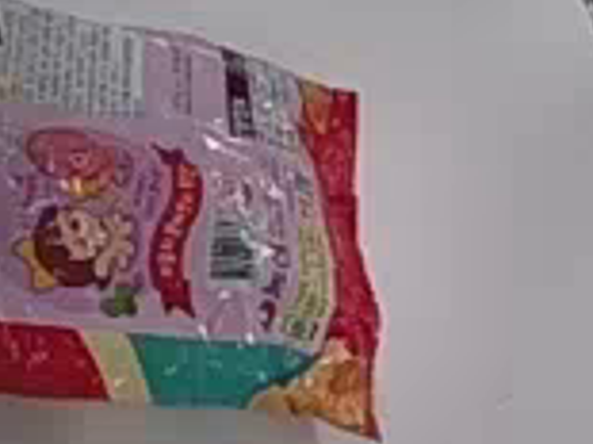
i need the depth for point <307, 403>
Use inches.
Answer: 11.9 in.
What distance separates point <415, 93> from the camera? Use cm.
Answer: 49.5 cm.
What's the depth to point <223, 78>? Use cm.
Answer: 34.5 cm.
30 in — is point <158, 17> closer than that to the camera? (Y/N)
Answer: Y.
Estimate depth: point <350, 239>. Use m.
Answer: 0.340 m.
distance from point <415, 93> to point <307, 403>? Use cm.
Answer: 24.8 cm.
